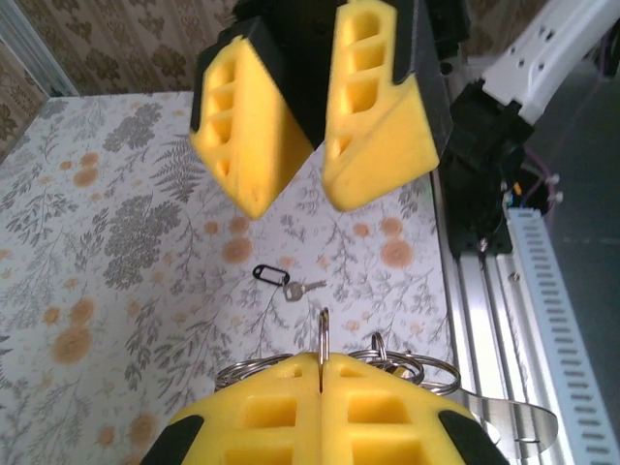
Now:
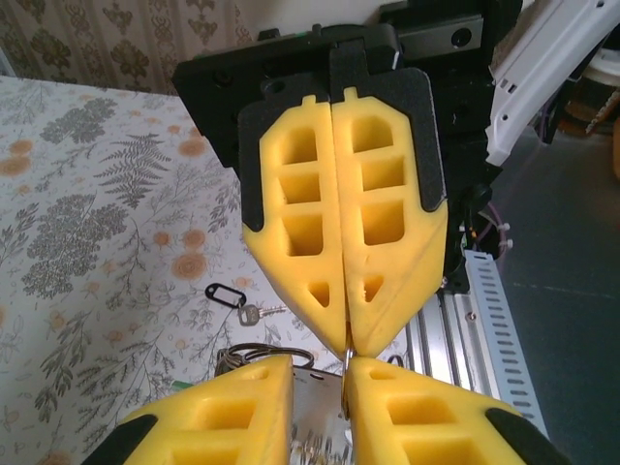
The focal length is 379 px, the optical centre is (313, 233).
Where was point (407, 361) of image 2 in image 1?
[447, 325]
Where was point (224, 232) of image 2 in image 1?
[266, 217]
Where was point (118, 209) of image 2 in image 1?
[172, 205]
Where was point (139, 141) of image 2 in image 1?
[184, 140]
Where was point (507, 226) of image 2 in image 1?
[556, 178]
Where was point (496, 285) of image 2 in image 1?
[544, 242]
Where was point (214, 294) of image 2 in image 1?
[260, 275]
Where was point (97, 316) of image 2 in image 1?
[164, 301]
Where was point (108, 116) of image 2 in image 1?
[155, 120]
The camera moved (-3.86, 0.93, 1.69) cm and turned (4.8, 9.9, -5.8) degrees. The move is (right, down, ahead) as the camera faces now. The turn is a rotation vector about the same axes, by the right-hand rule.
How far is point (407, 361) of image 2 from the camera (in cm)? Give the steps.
Same point in image 1: (447, 325)
Lens distortion: small
Without the rotation = (447, 325) rotated by (-4.8, -9.9, 5.8) degrees = (368, 364)
Disparity in x = 368 - 407 = -39 px
Pixels from centre = 368 - 313 = 55 px
Depth = (focal length · move right - pixels from centre · move ahead) / disparity = (379 · (-3.86) - 55 · 1.69) / (-39) = (-1462.94 - 92.95) / (-39) = -1555.89 / (-39) = 39.9 cm
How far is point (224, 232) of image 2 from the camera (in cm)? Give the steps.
Same point in image 1: (266, 217)
Lens distortion: small
Without the rotation = (266, 217) rotated by (-4.8, -9.9, 5.8) degrees = (198, 241)
Disparity in x = 198 - 224 = -26 px
Pixels from centre = 198 - 313 = -115 px
Depth = (focal length · move right - pixels from centre · move ahead) / disparity = (379 · (-3.86) - (-115) · 1.69) / (-26) = (-1462.94 - (-194.35)) / (-26) = -1268.59 / (-26) = 48.8 cm
